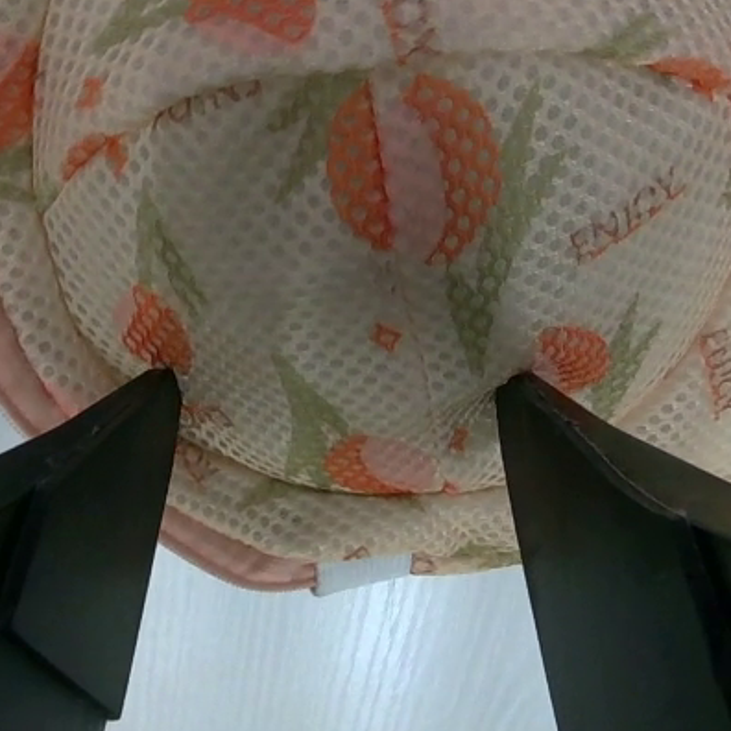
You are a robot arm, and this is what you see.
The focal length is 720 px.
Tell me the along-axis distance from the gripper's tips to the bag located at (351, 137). The bag is 0.013 metres ahead.
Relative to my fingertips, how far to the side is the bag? It comes to 0.002 metres to the right.
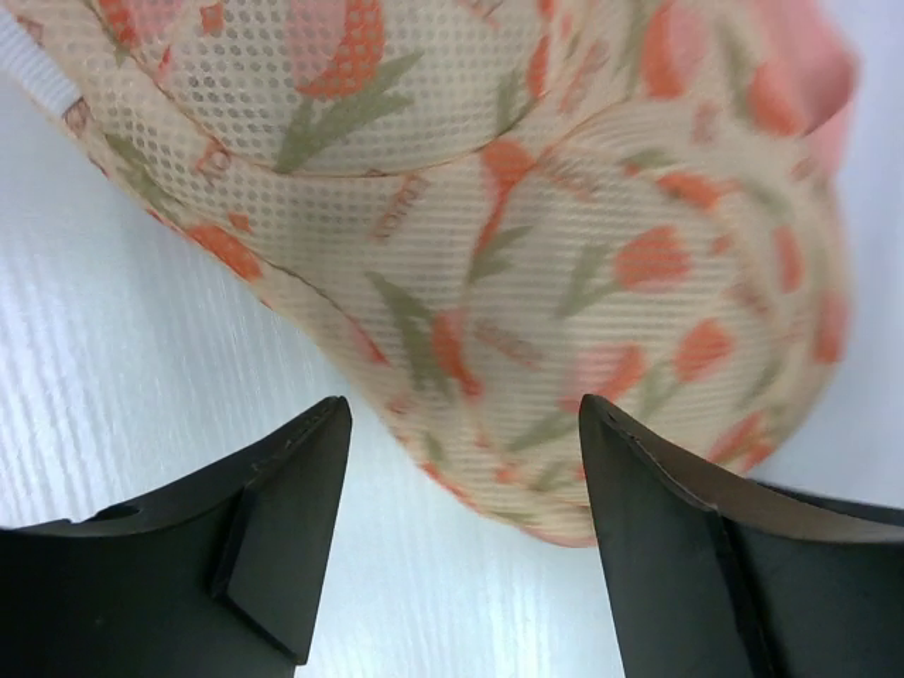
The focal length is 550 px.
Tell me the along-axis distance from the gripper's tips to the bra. The bra is 0.042 metres ahead.
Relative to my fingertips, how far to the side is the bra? It comes to 0.047 metres to the right.
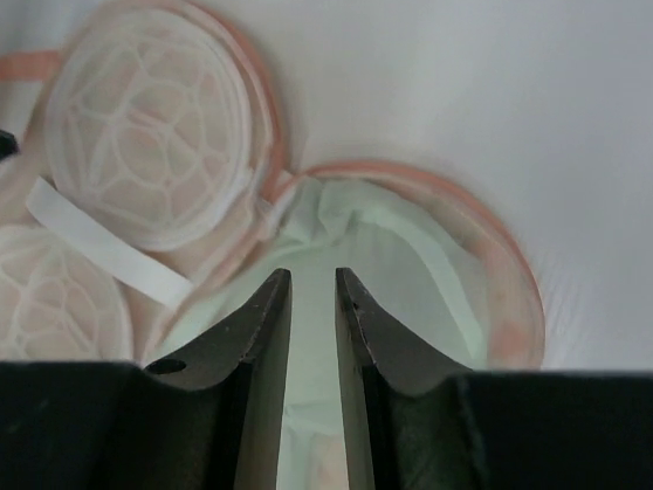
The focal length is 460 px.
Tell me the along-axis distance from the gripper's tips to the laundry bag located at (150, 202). The laundry bag is 0.119 metres ahead.
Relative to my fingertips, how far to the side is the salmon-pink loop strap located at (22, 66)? It comes to 0.218 metres to the left.
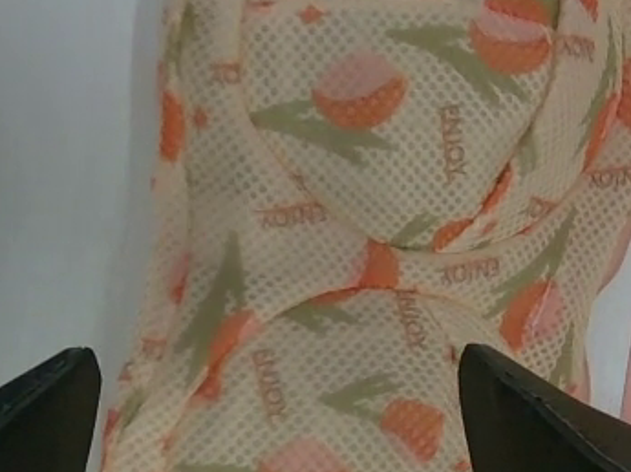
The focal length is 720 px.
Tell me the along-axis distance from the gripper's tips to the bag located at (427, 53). The bag is 0.109 metres ahead.
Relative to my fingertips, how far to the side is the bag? It comes to 0.045 metres to the right.
